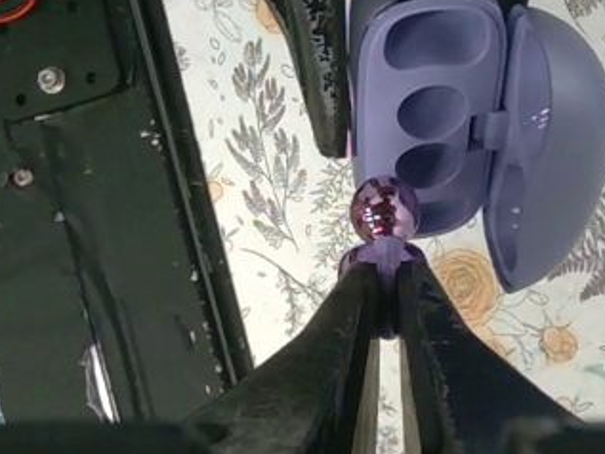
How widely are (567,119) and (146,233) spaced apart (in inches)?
13.32

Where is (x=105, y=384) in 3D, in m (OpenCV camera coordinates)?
(-0.101, 0.081, 0.448)

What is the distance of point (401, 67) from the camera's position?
0.144 metres

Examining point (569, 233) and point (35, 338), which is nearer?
point (569, 233)

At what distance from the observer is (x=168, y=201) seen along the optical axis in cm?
44.5

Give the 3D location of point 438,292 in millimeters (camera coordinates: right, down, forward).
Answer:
(21, 10, 123)

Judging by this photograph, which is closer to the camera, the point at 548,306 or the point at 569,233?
the point at 569,233

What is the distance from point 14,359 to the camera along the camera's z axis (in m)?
0.455

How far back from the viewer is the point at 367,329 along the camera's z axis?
0.121 metres

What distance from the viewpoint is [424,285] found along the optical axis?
0.127 metres

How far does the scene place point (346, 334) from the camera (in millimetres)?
108

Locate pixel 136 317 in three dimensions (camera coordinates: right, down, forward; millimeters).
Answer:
(-85, 47, 447)

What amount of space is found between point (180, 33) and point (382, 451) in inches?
9.55

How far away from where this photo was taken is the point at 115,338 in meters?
0.449

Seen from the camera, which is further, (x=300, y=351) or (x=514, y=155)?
(x=514, y=155)

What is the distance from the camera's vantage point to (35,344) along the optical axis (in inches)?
17.86

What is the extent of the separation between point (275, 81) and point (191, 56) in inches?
1.87

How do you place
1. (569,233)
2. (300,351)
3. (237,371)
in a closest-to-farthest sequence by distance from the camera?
(300,351) → (569,233) → (237,371)

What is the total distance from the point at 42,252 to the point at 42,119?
71 mm

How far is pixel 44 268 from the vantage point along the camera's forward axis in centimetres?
45.3

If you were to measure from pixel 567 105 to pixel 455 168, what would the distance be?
0.036m

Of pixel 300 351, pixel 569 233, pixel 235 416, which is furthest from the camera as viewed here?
pixel 569 233
